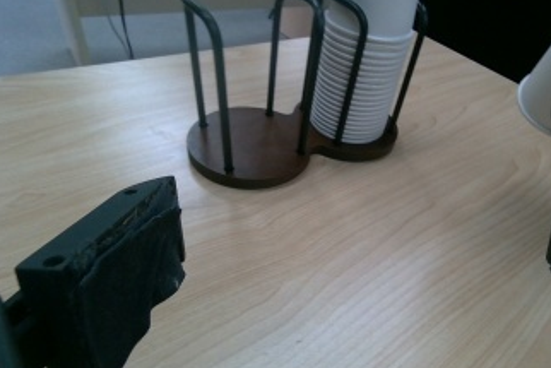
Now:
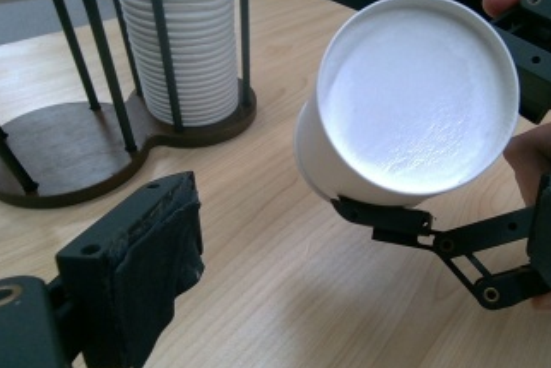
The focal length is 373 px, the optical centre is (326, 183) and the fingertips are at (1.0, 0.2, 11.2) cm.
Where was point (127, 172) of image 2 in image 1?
[295, 171]
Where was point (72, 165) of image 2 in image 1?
[253, 158]
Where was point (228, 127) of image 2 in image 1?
[375, 149]
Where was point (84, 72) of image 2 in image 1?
[271, 84]
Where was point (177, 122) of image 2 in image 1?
[337, 137]
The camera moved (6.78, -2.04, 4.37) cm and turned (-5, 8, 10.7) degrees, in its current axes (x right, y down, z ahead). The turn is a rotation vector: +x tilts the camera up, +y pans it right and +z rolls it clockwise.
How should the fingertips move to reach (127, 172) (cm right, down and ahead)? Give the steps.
In image 1: (295, 171)
Lens distortion: small
Corrected for the turn = (295, 171) rotated by (5, -8, -10.7) degrees = (237, 149)
Shift in x = 237 − 127 = 110 px
Pixels from centre = 237 − 326 = -89 px
Depth = (focal length × move right − pixels from centre × move ahead) / shift = (373 × 6.78 − (-89) × 4.37) / 110 = (2528.94 − (-388.93)) / 110 = 2917.87 / 110 = 26.5 cm
Right of the camera ≈ -14.3 cm
Down from the camera ≈ -0.8 cm
From the fingertips = (right, down, depth) − fingertips = (-14.3, -0.8, 26.5) − (1.0, 0.2, 11.2) = (-15.3, -1.0, 15.3) cm
Would the fingertips close on that exact spot? no
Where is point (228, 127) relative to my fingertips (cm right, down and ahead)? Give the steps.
In image 1: (375, 149)
Lens distortion: small
Corrected for the turn = (375, 149) rotated by (5, -8, -10.7) degrees = (313, 113)
Shift in x = 313 − 228 = 85 px
Pixels from centre = 313 − 326 = -13 px
Depth = (focal length × move right − pixels from centre × move ahead) / shift = (373 × 6.78 − (-13) × 4.37) / 85 = (2528.94 − (-56.81)) / 85 = 2585.75 / 85 = 30.4 cm
Right of the camera = (x − centre x) × depth / focal length = (228 − 326) × 30.4 / 373 = -8.0 cm
Down from the camera = (y − centre y) × depth / focal length = (127 − 183) × 30.4 / 373 = -4.6 cm
From the fingertips = (right, down, depth) − fingertips = (-8.0, -4.6, 30.4) − (1.0, 0.2, 11.2) = (-9.0, -4.8, 19.2) cm
Would the fingertips close on that exact spot? no
